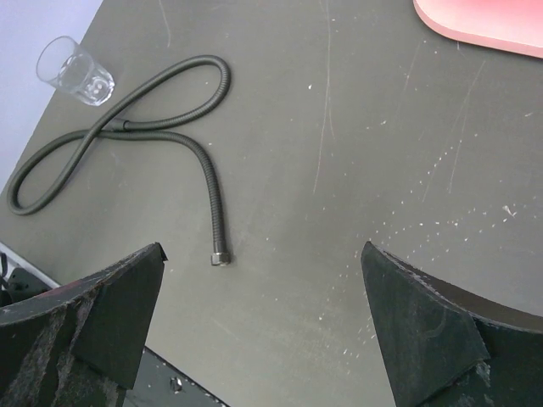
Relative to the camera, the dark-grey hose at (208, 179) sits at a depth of 45.7 cm.
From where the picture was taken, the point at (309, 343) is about 36.2 cm away.
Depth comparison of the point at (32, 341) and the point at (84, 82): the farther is the point at (84, 82).
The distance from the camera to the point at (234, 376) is 38.2 cm.
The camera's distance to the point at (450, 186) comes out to 35.2 cm.
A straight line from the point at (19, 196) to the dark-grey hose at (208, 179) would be 40.6 cm long.
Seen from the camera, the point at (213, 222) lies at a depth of 43.4 cm.
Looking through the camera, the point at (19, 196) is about 60.6 cm away.
